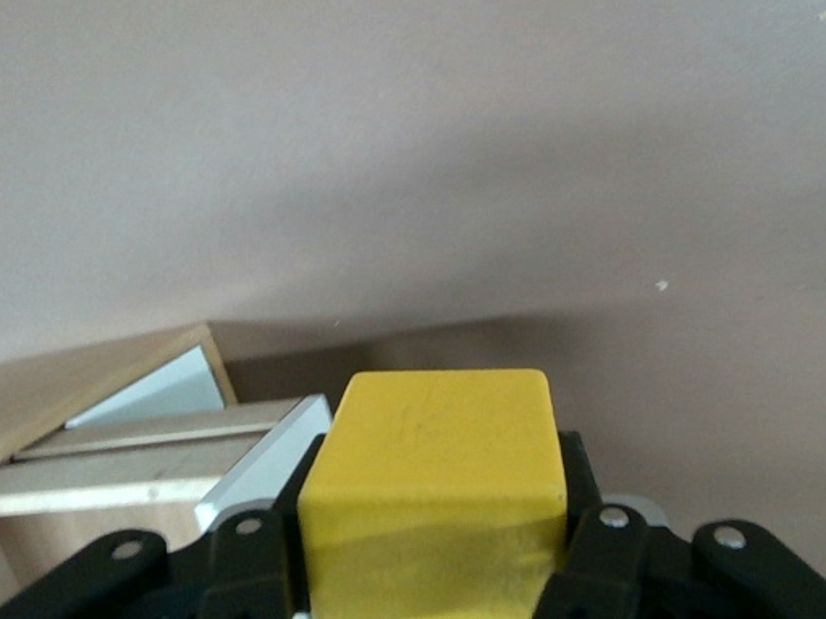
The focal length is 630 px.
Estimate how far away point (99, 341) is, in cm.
47.6
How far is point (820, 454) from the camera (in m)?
0.338
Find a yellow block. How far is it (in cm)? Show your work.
Pixel: (432, 505)
Endpoints: (301, 494), (564, 494)
Span in the image = 564 − 301 = 263 px
Actual span ≈ 4.8 cm
Depth = focal length × actual span ÷ span in the image = 630 × 4.8 ÷ 263 = 11.5 cm
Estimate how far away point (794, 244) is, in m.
0.314
